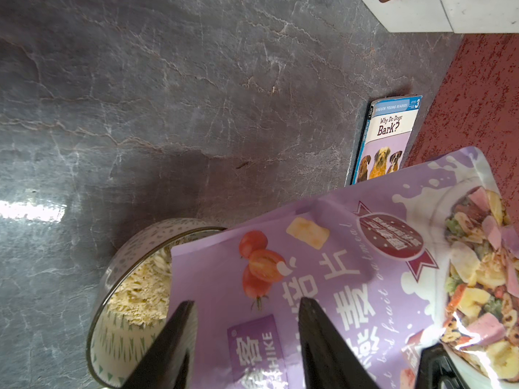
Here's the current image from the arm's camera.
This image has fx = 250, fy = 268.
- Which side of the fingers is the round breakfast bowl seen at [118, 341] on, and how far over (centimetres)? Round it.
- Left: 9 centimetres.
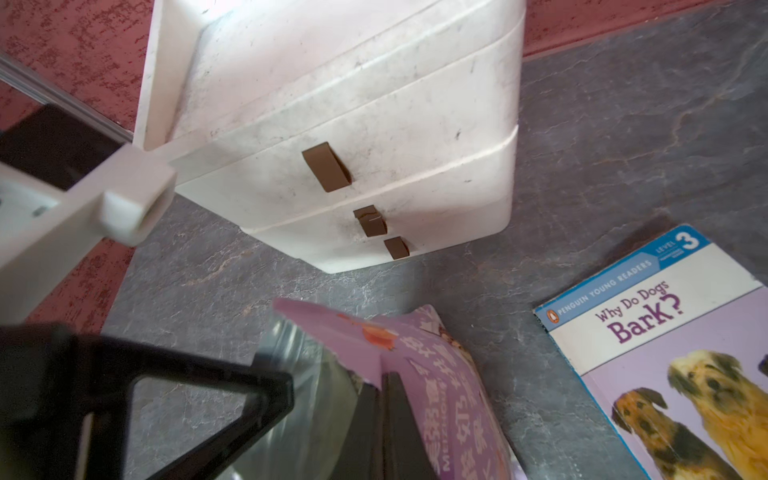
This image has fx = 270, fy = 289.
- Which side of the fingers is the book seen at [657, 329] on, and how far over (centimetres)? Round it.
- Right: 24 centimetres.
